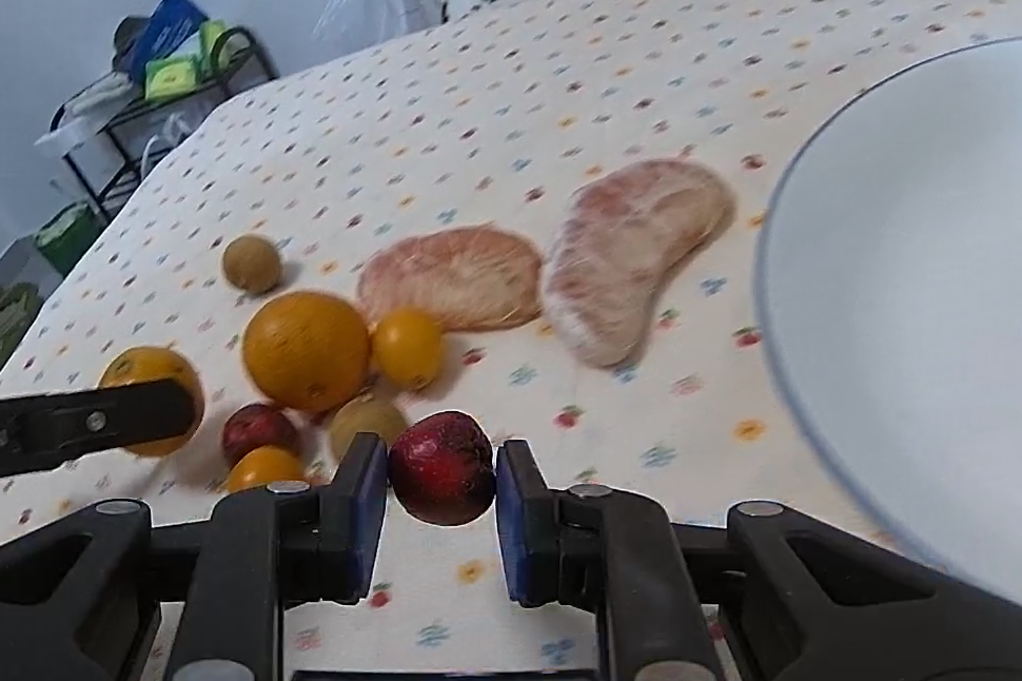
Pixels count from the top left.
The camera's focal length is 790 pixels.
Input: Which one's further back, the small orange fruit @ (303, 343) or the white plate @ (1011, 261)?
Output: the small orange fruit
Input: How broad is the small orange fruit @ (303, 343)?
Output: approximately 42 millimeters
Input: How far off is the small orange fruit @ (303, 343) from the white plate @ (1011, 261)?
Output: approximately 217 millimeters
